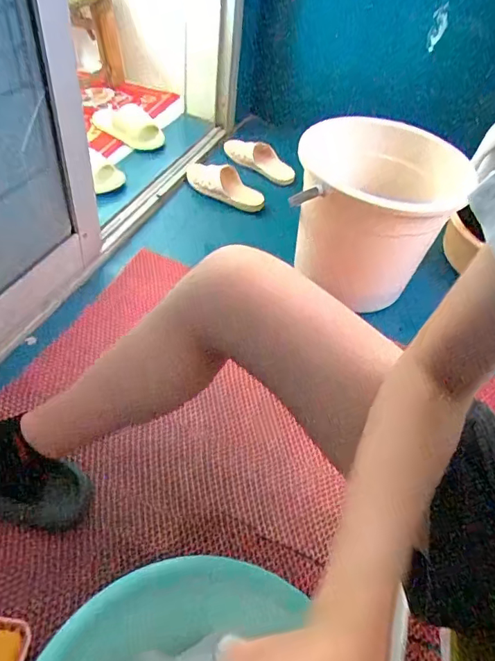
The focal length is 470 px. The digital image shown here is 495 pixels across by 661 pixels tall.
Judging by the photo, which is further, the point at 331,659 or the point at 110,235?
the point at 110,235

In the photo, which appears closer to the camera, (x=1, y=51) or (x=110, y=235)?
(x=1, y=51)

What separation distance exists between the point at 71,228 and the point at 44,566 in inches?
20.94

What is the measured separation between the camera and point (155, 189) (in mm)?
1093

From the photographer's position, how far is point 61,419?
55.1 centimetres

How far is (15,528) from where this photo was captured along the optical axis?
632 mm

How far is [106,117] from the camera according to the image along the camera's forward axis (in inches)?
49.23

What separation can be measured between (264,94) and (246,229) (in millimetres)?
310

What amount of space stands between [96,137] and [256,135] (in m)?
0.41

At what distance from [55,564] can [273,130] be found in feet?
3.58

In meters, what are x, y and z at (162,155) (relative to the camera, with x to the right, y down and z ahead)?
(-0.223, -0.458, 1.242)

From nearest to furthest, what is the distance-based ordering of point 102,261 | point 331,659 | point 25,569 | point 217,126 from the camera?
1. point 331,659
2. point 25,569
3. point 102,261
4. point 217,126

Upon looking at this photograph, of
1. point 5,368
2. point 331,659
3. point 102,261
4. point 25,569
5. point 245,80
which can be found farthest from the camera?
point 245,80

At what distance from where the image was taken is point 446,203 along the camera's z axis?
0.77 meters

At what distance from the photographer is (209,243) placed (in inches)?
45.45

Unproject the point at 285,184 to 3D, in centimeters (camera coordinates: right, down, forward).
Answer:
(9.9, -38.4, 124.5)

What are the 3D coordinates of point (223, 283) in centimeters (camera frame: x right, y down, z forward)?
(-2.6, -5.0, 50.7)

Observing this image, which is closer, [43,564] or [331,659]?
[331,659]

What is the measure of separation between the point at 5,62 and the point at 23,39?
5.8 centimetres

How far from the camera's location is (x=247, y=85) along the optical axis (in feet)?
3.70

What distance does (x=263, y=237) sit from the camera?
3.998ft

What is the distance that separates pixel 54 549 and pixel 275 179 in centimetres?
98.8

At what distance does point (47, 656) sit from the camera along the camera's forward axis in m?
0.44
